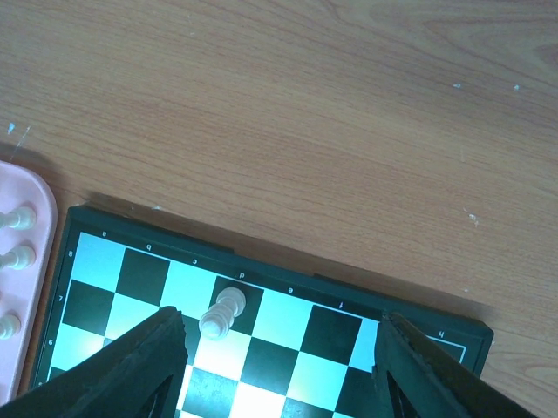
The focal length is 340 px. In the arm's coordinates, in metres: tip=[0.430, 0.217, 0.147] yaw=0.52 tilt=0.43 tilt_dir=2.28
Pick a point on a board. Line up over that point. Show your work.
Board: at (295, 356)
Where the gripper would land: (301, 253)
Error right in the picture: about -0.003 m
Error up in the picture: about -0.063 m
Picture right, in the arm's axes = (cos(yaw), sin(yaw)) = (cos(0.52), sin(0.52)) = (0.868, 0.497)
Picture up, in the arm's axes = (-sin(yaw), cos(yaw)) = (-0.497, 0.868)
Move = error right * picture right + error up * picture up = -0.003 * (0.868, 0.497) + (-0.063) * (-0.497, 0.868) = (0.029, -0.056) m
Target = tip + move = (0.430, 0.217) + (0.029, -0.056) = (0.459, 0.161) m
Distance to move = sqrt(0.029^2 + (-0.056)^2) = 0.063 m
Lined up to begin with (within 0.02 m)? 0.063 >= 0.02, so no
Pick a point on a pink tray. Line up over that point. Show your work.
Pink tray: at (22, 187)
Where the gripper would land: (301, 253)
Error right in the picture: about -0.198 m
Error up in the picture: about 0.043 m
Picture right, in the arm's axes = (cos(yaw), sin(yaw)) = (cos(0.52), sin(0.52)) = (0.868, 0.497)
Picture up, in the arm's axes = (-sin(yaw), cos(yaw)) = (-0.497, 0.868)
Move = error right * picture right + error up * picture up = -0.198 * (0.868, 0.497) + 0.043 * (-0.497, 0.868) = (-0.193, -0.061) m
Target = tip + move = (0.430, 0.217) + (-0.193, -0.061) = (0.237, 0.156) m
Distance to move = sqrt((-0.193)^2 + (-0.061)^2) = 0.202 m
Lined up to begin with (within 0.02 m)? 0.202 >= 0.02, so no
